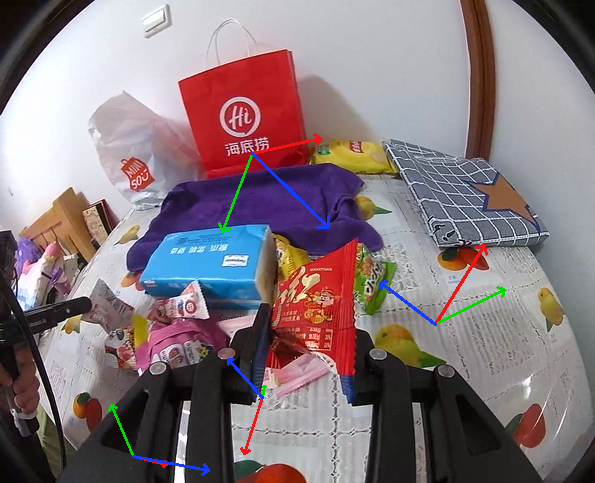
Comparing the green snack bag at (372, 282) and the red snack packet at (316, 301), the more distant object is the green snack bag.
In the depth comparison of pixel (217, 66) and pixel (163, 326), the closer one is pixel (163, 326).
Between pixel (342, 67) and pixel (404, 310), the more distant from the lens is pixel (342, 67).
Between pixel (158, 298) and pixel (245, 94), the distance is 0.366 metres.
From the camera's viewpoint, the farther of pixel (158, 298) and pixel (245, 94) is pixel (245, 94).
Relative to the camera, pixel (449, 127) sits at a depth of 0.445 metres.
